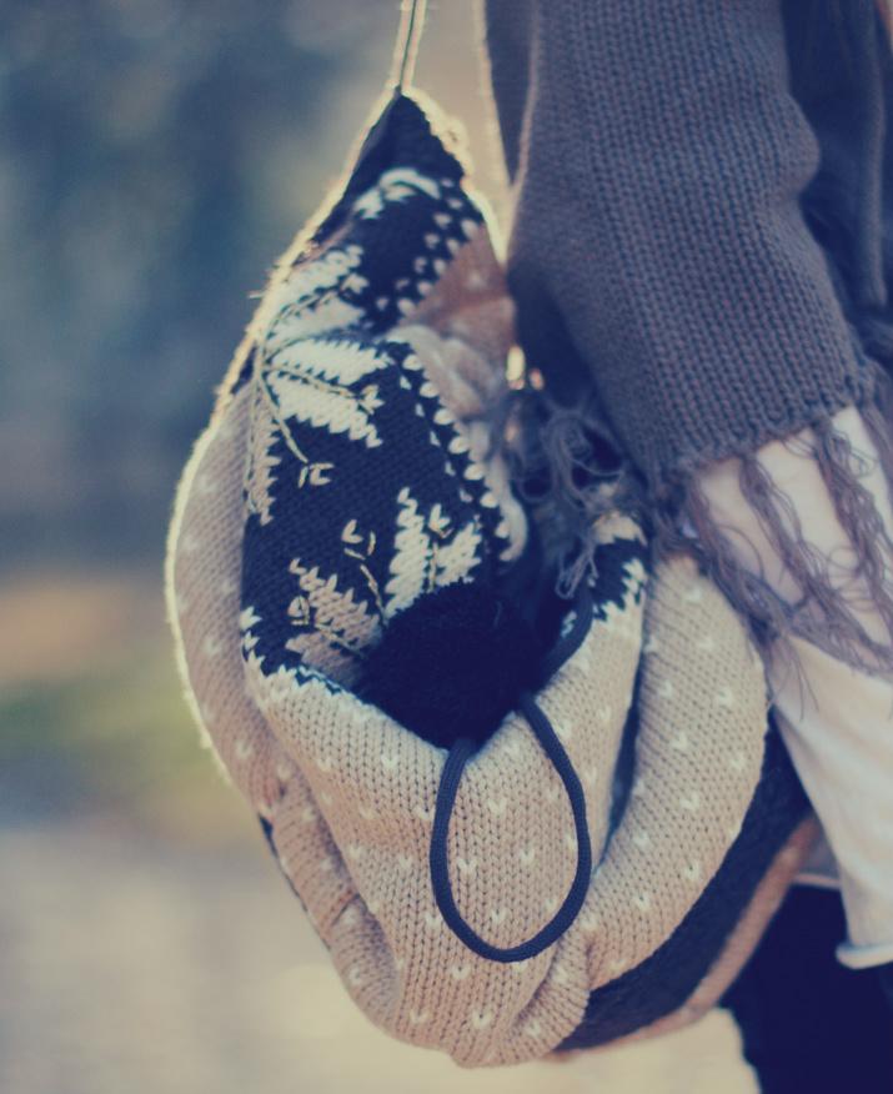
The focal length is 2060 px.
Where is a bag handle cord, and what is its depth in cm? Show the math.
Location: (575, 799)
Edges: (485, 957), (582, 586)
Size in pixels = √((582 − 485)² + (957 − 586)²) = 383 px
True size ≈ 17.5 cm
Distance = focal length × true size ÷ size in pixels = 2060 × 17.5 ÷ 383 = 94.1 cm
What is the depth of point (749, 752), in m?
0.990
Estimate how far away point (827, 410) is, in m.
0.975
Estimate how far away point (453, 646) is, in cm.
94.6
